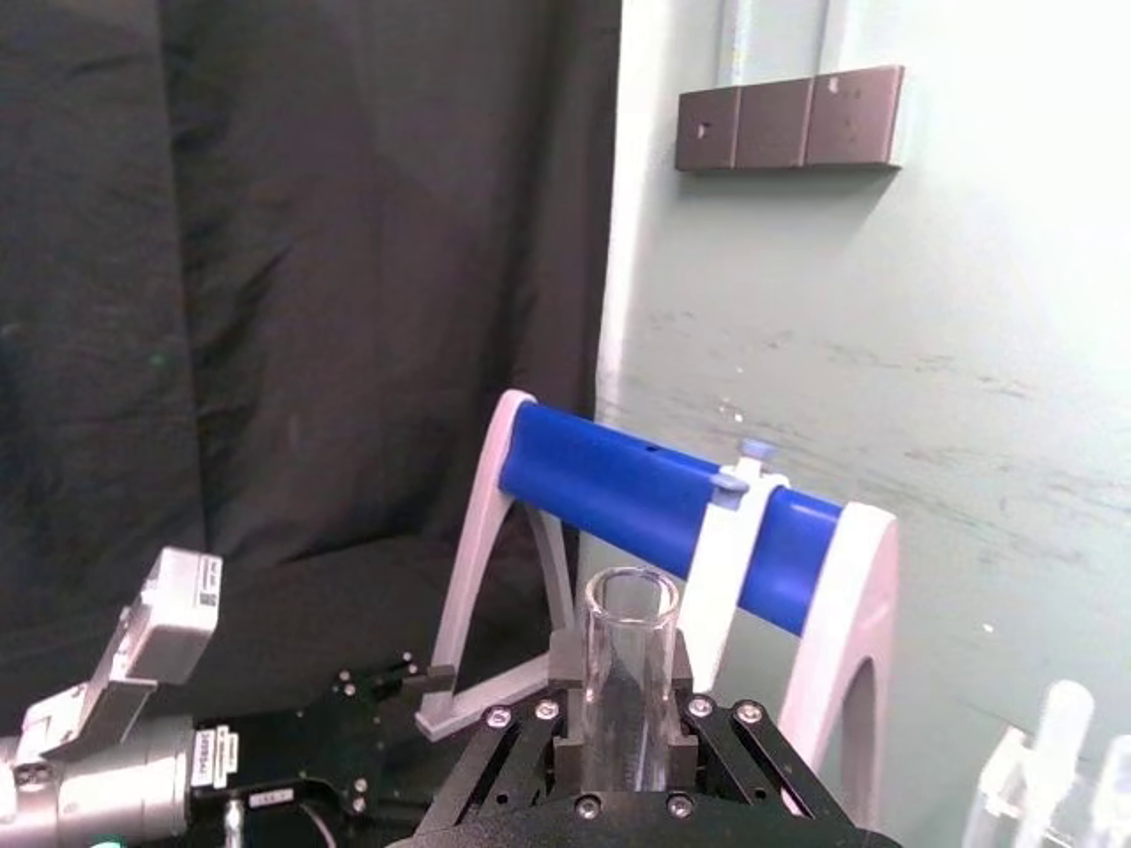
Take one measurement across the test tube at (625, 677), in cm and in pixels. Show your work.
True span ≈ 1.6 cm
Edge pixels: (586, 677), (671, 679)
Apparent span = √((671 − 586)² + (679 − 677)²) = 85 px
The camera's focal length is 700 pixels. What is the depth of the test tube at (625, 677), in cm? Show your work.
Depth = focal length × true span ÷ apparent span = 700 × 1.6 ÷ 85 = 13.2 cm
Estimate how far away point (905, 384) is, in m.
0.709
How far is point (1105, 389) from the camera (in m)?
0.585
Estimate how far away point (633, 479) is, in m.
0.440
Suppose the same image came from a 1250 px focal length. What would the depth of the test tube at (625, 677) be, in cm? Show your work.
Depth = focal length × true span ÷ apparent span = 1250 × 1.6 ÷ 85 = 23.5 cm
